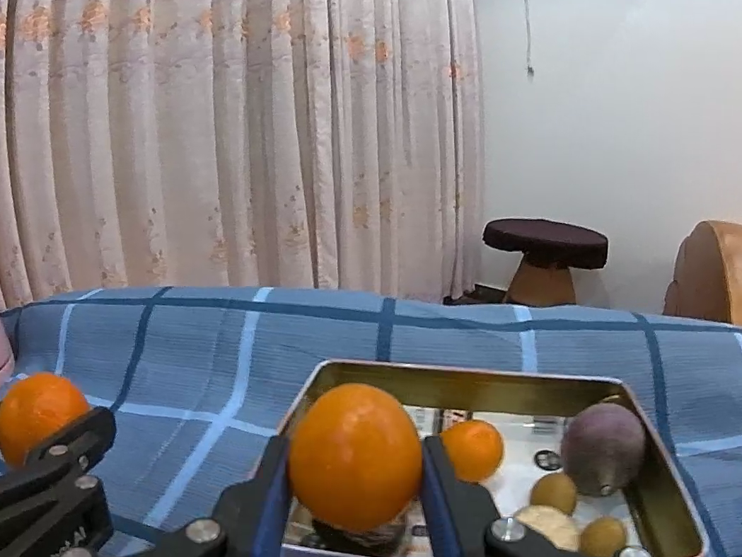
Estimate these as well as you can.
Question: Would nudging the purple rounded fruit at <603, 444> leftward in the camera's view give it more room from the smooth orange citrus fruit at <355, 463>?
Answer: no

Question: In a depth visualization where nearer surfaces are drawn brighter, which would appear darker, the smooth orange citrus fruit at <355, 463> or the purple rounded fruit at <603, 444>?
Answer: the purple rounded fruit

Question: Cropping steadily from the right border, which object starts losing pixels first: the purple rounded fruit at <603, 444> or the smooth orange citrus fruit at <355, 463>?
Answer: the purple rounded fruit

